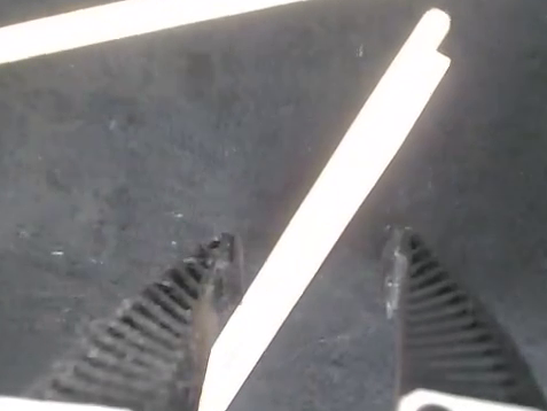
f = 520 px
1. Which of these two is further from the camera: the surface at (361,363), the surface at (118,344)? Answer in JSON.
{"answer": "surface at (361,363)"}
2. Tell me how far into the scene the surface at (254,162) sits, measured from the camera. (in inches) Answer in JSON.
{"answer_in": 4.6}
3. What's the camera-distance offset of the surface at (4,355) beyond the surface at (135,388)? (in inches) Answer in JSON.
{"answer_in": 2.3}
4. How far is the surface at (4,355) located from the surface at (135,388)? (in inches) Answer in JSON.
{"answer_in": 3.1}
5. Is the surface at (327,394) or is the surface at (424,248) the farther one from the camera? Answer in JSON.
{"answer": "surface at (327,394)"}
